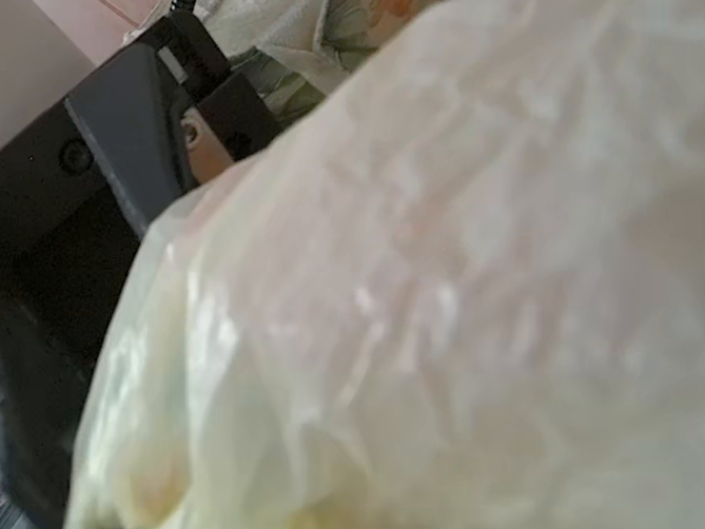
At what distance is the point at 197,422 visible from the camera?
7.1cm

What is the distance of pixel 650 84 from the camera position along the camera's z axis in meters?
0.055

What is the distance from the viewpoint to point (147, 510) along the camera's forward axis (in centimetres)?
7.4

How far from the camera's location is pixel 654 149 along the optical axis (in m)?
0.054

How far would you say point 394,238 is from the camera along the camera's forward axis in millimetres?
59
